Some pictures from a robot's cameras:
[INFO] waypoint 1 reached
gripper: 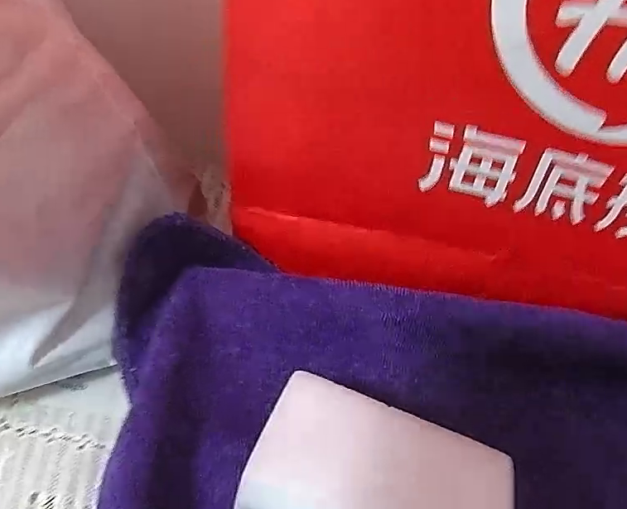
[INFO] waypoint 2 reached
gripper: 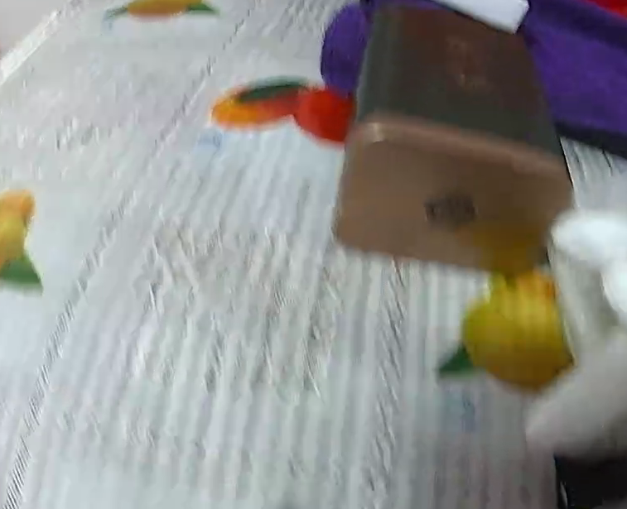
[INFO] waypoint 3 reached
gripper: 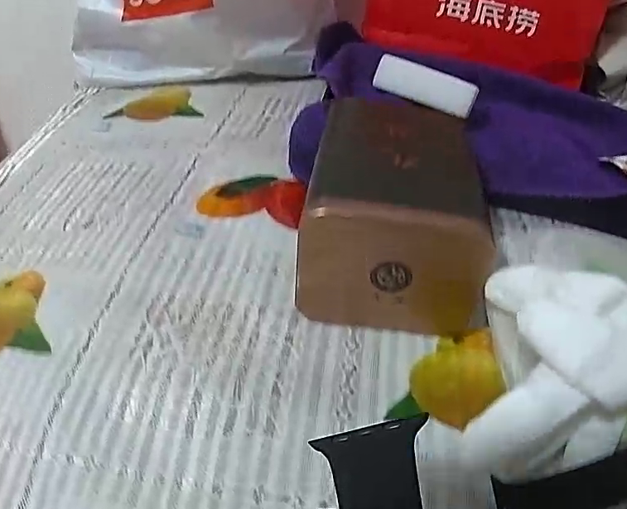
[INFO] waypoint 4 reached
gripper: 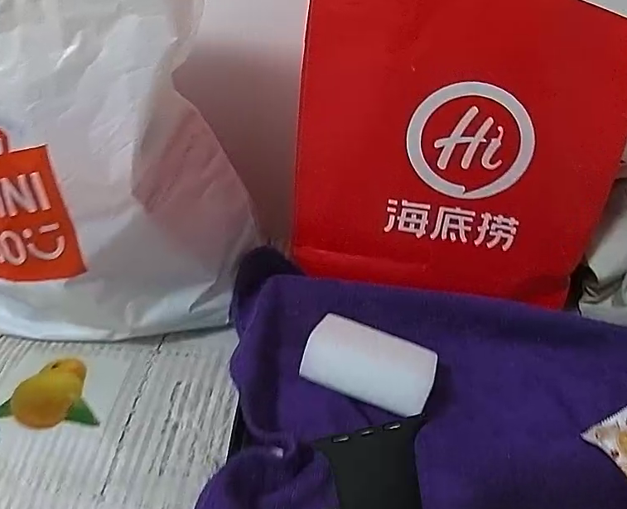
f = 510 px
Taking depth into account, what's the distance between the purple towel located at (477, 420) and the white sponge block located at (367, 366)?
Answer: About 8.7 cm.
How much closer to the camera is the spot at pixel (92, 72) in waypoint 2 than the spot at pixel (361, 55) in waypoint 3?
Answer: 16.4 cm.
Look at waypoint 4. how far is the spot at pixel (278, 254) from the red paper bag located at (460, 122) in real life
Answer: About 16.1 cm.
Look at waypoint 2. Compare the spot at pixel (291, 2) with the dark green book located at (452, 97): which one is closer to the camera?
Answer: The dark green book located at (452, 97).
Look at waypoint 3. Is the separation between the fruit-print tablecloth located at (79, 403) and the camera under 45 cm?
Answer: Yes.
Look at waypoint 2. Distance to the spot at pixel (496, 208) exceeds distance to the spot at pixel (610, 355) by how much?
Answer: About 5.1 cm.
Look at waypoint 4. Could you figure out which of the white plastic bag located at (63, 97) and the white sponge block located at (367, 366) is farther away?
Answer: The white sponge block.
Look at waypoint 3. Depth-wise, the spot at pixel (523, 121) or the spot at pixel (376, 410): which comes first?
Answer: The spot at pixel (376, 410).
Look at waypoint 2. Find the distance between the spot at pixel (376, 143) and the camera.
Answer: About 16.5 cm.
